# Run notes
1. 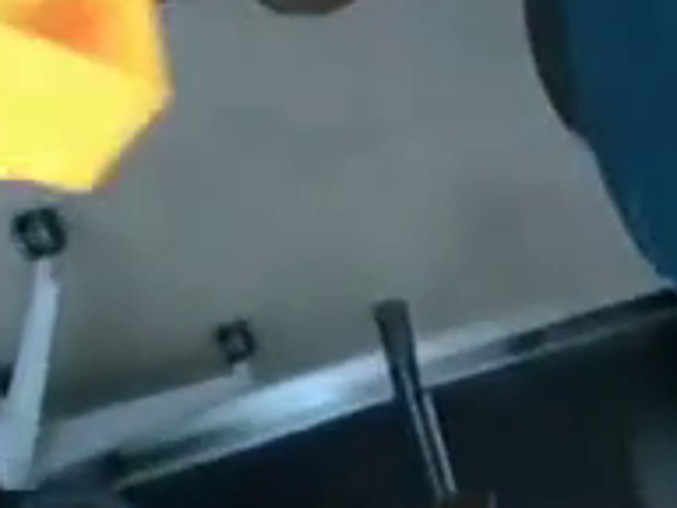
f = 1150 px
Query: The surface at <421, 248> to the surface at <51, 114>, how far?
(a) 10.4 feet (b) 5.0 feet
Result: b
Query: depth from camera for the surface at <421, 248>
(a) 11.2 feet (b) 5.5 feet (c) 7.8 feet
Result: b
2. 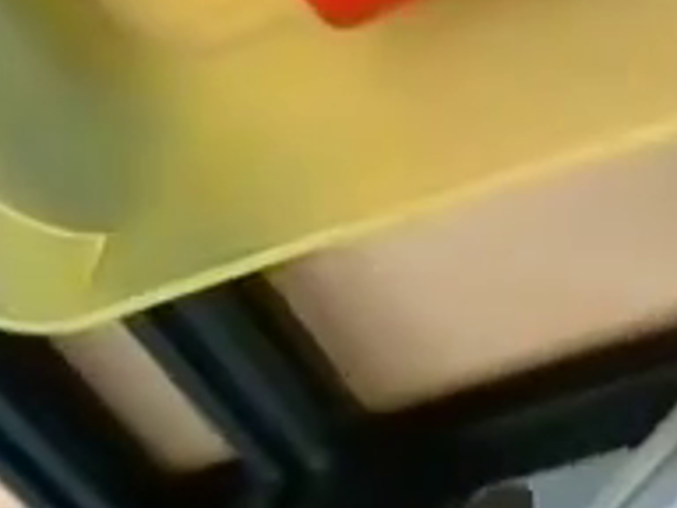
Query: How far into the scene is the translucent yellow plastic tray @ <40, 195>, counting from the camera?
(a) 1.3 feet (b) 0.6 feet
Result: b
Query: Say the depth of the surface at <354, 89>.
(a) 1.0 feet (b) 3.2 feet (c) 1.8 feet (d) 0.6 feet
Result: d
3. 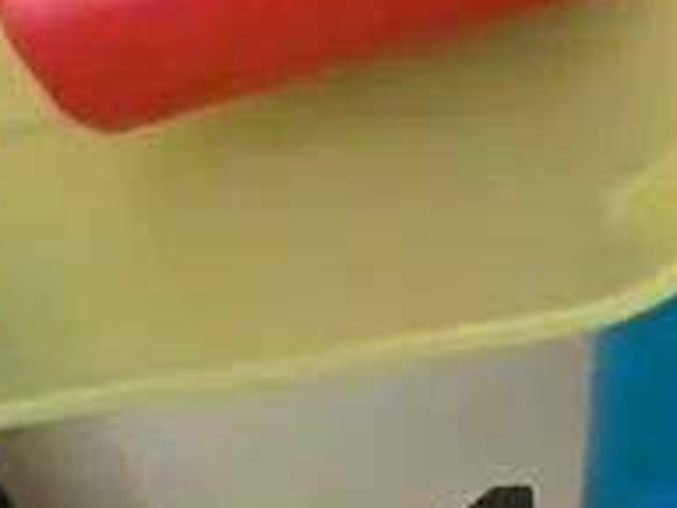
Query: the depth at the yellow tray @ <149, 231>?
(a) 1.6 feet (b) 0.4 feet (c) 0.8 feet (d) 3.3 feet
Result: b
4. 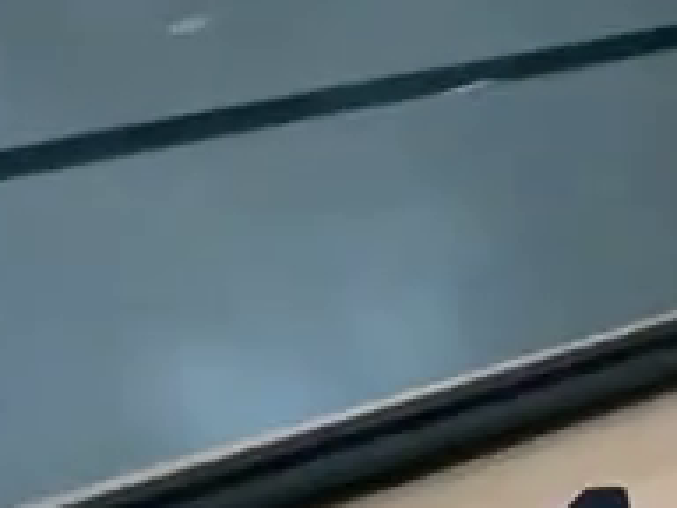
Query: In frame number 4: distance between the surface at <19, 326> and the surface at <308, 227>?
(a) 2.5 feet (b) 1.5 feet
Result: b
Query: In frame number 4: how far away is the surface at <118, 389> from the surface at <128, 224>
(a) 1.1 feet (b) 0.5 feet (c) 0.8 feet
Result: a
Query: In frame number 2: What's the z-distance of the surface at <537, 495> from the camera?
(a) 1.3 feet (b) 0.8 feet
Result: b
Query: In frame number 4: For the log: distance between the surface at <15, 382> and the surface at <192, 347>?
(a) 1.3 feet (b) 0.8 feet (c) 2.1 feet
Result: b
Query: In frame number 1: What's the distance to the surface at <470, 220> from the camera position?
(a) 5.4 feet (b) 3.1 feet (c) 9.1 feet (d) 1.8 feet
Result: a
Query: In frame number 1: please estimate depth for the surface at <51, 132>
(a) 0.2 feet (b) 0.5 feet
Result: b
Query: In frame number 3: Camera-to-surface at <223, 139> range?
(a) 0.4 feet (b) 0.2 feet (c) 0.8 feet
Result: a
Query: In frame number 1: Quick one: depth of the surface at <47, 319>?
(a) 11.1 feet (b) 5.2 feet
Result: b
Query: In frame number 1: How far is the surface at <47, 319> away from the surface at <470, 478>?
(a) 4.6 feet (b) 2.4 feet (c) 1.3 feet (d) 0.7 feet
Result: b
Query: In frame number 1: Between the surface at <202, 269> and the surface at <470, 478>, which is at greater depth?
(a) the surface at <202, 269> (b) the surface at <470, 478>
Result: b
